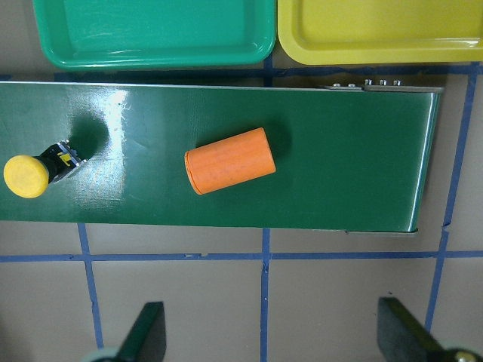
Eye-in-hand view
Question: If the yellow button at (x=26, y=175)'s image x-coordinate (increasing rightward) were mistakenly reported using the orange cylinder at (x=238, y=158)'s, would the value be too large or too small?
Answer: too large

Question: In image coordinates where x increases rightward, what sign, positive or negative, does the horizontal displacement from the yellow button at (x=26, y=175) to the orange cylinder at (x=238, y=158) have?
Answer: positive

